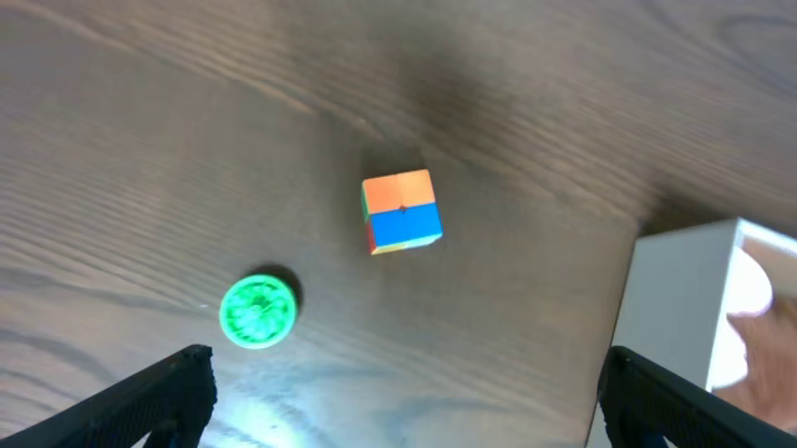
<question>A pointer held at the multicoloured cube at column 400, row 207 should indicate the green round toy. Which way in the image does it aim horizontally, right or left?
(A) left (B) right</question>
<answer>(A)</answer>
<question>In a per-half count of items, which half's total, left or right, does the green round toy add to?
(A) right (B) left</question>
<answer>(B)</answer>
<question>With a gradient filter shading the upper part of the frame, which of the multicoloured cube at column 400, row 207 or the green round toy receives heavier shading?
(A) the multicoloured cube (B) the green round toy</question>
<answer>(A)</answer>
